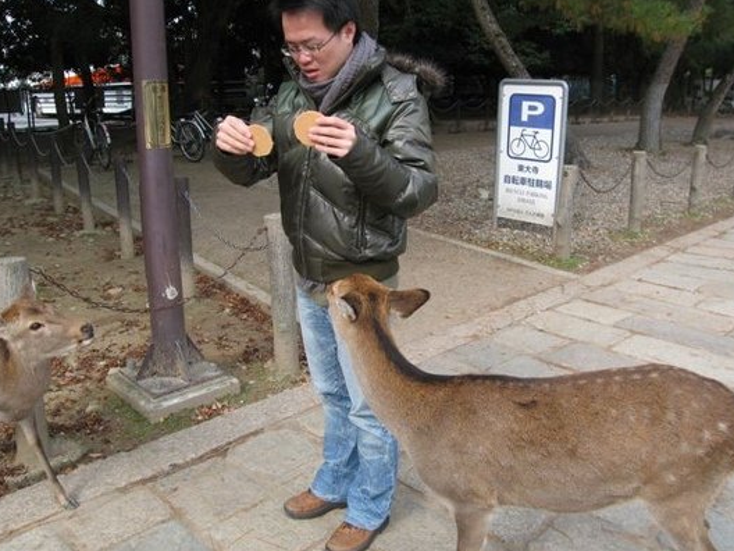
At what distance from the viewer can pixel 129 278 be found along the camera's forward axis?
6.41 m

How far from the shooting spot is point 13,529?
2946 mm

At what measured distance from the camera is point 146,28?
3.74 metres

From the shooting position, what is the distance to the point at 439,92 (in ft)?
8.47

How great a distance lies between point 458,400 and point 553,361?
8.14ft

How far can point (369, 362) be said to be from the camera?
7.88 ft

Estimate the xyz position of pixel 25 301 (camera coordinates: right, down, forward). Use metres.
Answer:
(-1.44, 0.11, 3.02)

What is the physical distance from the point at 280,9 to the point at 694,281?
5.37 meters

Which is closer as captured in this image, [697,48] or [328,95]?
[328,95]

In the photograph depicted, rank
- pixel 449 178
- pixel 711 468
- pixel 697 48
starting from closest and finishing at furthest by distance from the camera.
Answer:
pixel 711 468, pixel 449 178, pixel 697 48

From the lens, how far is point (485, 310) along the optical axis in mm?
5647

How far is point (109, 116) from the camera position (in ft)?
70.0

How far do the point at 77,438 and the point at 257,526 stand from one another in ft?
4.39

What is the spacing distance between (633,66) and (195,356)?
28.9 metres

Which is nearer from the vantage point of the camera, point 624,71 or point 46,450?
point 46,450

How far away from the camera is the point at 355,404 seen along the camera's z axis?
268cm

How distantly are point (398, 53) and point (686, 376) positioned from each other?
4.90 feet

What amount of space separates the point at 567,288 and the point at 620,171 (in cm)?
757

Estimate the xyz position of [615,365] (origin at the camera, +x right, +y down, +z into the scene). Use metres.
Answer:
(1.60, 0.58, 4.63)

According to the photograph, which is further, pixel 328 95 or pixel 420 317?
pixel 420 317

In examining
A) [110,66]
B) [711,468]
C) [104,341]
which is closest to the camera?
[711,468]

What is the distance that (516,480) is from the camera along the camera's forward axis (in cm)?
230

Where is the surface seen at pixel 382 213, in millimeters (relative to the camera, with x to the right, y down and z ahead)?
(55, -214, 2470)
